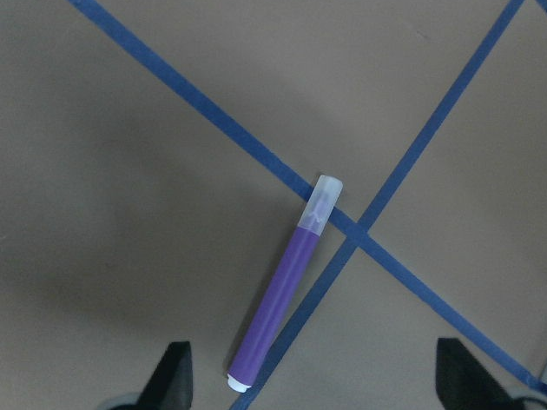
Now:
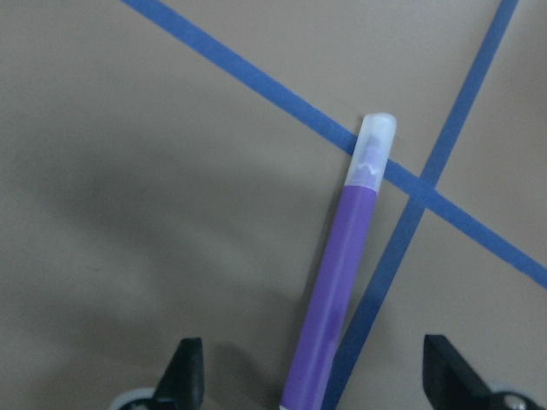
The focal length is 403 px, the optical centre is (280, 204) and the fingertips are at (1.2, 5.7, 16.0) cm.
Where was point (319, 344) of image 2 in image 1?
[260, 337]
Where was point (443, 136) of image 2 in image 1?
[381, 193]
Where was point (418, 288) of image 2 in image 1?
[341, 304]
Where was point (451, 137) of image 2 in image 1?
[387, 195]
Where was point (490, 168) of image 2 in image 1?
[415, 220]
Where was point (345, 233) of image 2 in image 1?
[292, 260]
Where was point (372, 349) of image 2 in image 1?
[300, 343]
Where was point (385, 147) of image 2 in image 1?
[331, 202]
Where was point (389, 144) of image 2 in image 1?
[334, 200]
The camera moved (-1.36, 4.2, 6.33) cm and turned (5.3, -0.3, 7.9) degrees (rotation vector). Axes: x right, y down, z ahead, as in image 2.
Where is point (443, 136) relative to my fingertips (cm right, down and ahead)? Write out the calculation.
In image 1: (381, 193)
Lens distortion: small
Without the rotation = (381, 193) rotated by (-5.3, 0.3, -7.9) degrees = (383, 216)
Parallax in y = 216 − 136 = 80 px
Pixels from centre = 216 − 204 = 12 px
Depth = (focal length × move down − pixels from centre × move ahead) / parallax = (403 × 4.2 − 12 × 6.33) / 80 = (1692.6 − 75.96) / 80 = 1616.64 / 80 = 20.2 cm
Right of the camera = (x − centre x) × depth / focal length = (443 − 280) × 20.2 / 403 = 8.2 cm
Down from the camera = (y − centre y) × depth / focal length = (136 − 204) × 20.2 / 403 = -3.4 cm
From the fingertips = (right, down, depth) − fingertips = (8.2, -3.4, 20.2) − (1.2, 5.7, 16.0) = (7.0, -9.1, 4.2) cm
Between the fingers? no
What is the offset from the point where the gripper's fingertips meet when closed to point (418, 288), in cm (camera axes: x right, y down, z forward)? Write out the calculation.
In image 1: (341, 304)
Lens distortion: small
Without the rotation = (341, 304) rotated by (-5.3, 0.3, -7.9) degrees = (361, 335)
Parallax in x = 361 − 418 = -57 px
Pixels from centre = 361 − 280 = 81 px
Depth = (focal length × move right − pixels from centre × move ahead) / parallax = (403 × (-1.36) − 81 × 6.33) / (-57) = (-548.08 − 512.73) / (-57) = -1060.81 / (-57) = 18.6 cm
Right of the camera = (x − centre x) × depth / focal length = (418 − 280) × 18.6 / 403 = 6.4 cm
Down from the camera = (y − centre y) × depth / focal length = (288 − 204) × 18.6 / 403 = 3.9 cm
From the fingertips = (right, down, depth) − fingertips = (6.4, 3.9, 18.6) − (1.2, 5.7, 16.0) = (5.2, -1.8, 2.6) cm
Between the fingers? no
